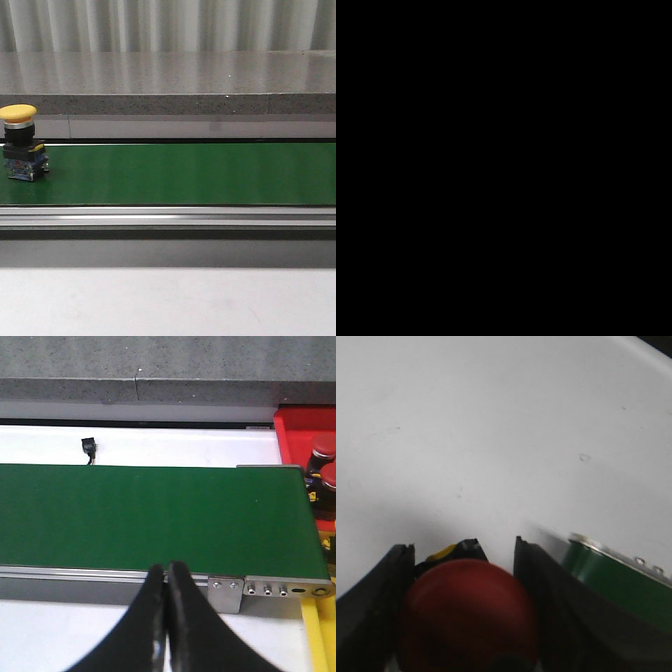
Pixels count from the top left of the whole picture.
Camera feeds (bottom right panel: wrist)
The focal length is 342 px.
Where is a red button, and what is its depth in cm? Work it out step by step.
Pixel: (468, 616)
Edges: (400, 615), (534, 615)
Size in pixels = 534 - 400 = 134 px
Real size ≈ 3.8 cm
Depth = focal length · real size / size in pixels = 342 · 3.8 / 134 = 9.7 cm
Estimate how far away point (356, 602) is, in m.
0.08
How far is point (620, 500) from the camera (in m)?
0.28
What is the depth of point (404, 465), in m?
0.26
